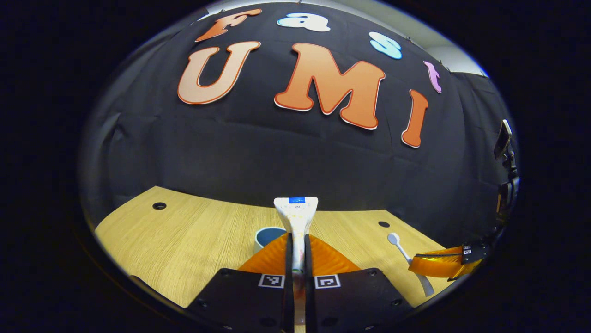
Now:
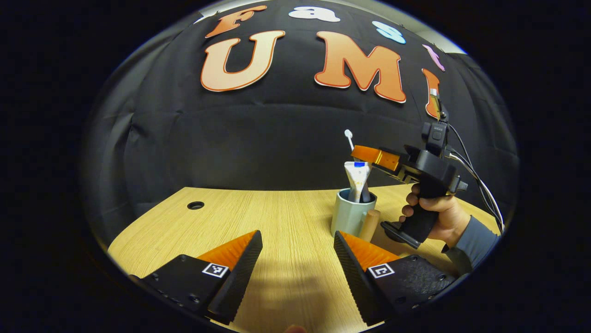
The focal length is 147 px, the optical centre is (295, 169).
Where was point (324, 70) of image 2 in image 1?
[286, 89]
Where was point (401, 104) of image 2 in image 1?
[370, 131]
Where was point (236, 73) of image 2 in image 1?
[205, 86]
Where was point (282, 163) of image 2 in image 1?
[236, 179]
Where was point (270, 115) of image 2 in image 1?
[229, 133]
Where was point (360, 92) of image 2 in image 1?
[322, 116]
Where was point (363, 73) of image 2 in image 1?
[330, 94]
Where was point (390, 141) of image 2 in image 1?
[350, 170]
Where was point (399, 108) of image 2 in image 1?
[367, 135]
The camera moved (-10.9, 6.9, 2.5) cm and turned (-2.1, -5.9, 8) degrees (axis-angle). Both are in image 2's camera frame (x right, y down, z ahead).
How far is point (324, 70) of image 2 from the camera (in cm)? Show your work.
In image 1: (286, 89)
Lens distortion: too large to triangulate
Depth by eye: about 36.3 cm
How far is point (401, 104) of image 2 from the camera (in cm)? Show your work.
In image 1: (370, 131)
Lens distortion: too large to triangulate
Depth by eye: about 41.8 cm
